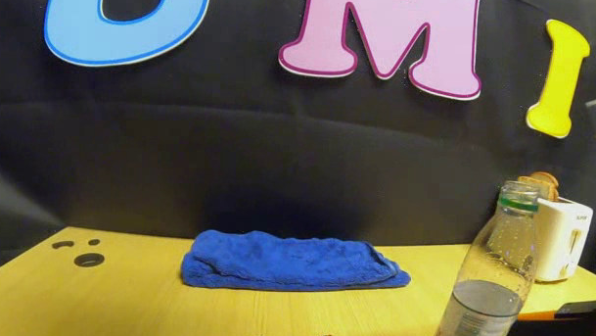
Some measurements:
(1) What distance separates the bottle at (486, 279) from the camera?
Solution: 6.9 inches
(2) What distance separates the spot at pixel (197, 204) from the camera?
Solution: 21.2 inches
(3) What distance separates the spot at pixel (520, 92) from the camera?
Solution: 19.8 inches
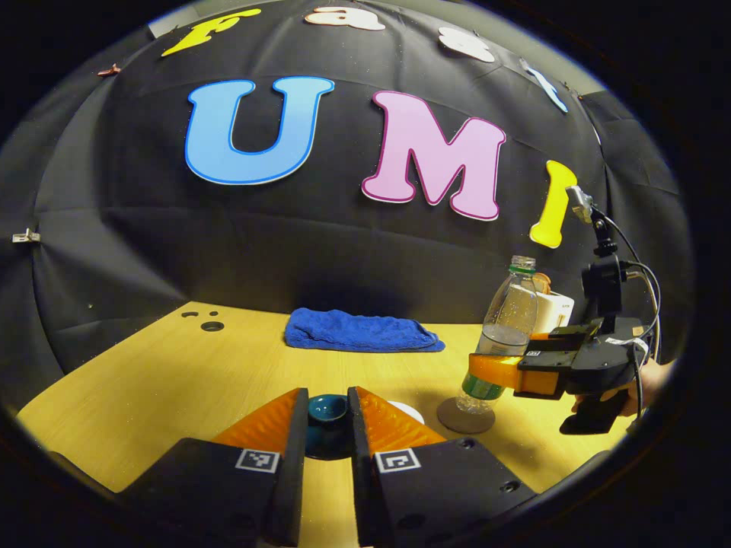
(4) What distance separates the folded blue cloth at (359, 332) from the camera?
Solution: 22.0 inches
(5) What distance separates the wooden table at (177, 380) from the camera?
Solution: 10.0 inches
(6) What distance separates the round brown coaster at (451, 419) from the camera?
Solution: 10.6 inches
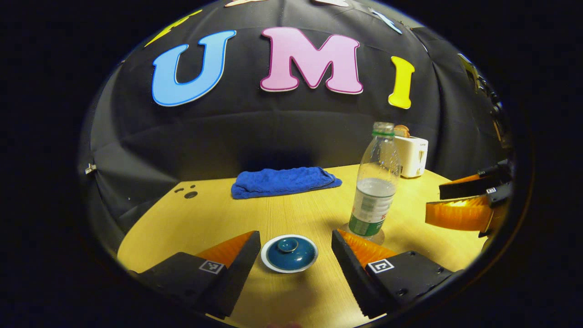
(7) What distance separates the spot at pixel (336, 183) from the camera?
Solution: 18.5 inches
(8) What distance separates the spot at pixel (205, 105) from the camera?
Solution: 14.6 inches
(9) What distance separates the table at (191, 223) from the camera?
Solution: 11.0 inches
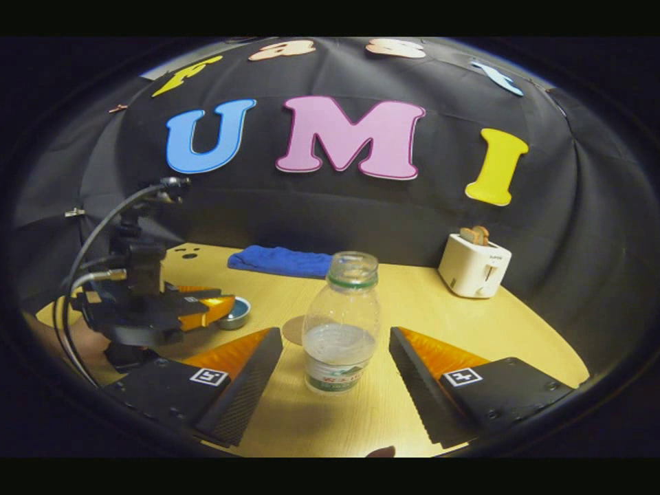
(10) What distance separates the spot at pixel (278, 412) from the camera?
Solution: 5.9 inches
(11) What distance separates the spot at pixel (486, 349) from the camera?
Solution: 9.8 inches
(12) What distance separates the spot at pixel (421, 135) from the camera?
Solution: 16.7 inches
